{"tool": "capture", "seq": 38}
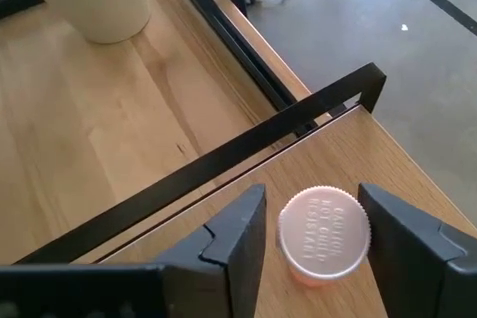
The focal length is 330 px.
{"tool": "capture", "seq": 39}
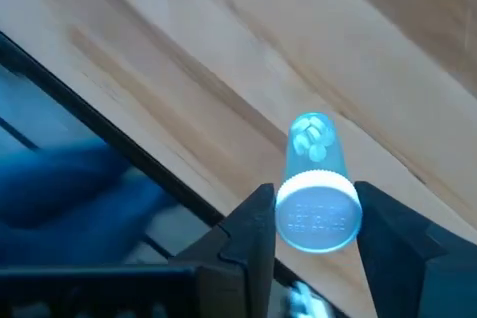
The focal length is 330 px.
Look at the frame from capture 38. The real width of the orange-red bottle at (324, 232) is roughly 2.6 centimetres.
